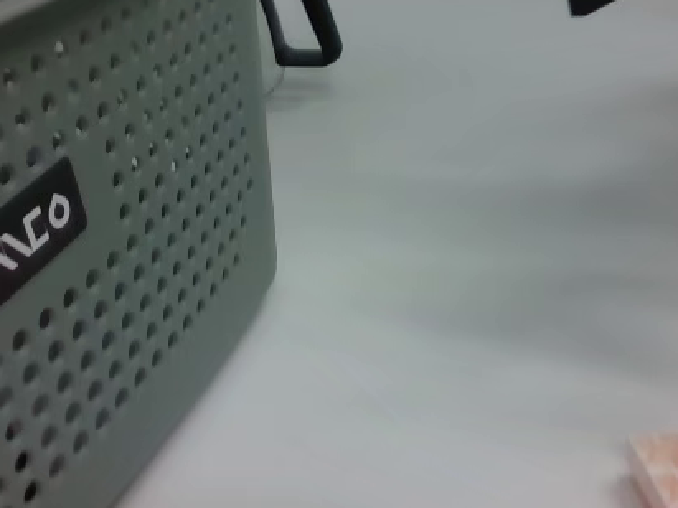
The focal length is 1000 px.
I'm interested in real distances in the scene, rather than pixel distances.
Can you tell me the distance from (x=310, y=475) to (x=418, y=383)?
2.23 inches

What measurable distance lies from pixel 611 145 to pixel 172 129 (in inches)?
10.79

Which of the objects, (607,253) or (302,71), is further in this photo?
(302,71)

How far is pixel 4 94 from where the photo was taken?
0.228m

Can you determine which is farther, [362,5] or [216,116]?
[362,5]

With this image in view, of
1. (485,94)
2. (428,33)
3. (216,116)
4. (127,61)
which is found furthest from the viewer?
(428,33)

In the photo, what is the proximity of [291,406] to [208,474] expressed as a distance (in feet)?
0.132

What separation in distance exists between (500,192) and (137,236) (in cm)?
22.7

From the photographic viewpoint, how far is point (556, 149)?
504mm

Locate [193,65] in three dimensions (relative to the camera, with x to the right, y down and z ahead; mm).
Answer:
(-45, -59, 309)

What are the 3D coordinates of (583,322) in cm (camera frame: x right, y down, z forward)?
(8.9, 2.5, 37.4)

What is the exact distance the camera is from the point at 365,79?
2.017 ft

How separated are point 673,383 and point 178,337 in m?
0.163

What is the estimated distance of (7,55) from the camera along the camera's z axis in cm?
22.7

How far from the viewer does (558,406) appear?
335mm

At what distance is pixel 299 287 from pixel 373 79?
23.9 cm

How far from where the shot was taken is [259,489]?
0.310 m

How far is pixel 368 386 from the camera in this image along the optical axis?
0.350 metres

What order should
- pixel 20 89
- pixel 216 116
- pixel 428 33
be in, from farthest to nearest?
1. pixel 428 33
2. pixel 216 116
3. pixel 20 89

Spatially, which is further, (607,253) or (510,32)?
(510,32)

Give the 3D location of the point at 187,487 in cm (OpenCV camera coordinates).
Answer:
(-4.7, 7.3, 31.3)

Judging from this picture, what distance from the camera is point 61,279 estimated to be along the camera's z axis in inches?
10.11

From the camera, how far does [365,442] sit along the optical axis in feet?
1.069
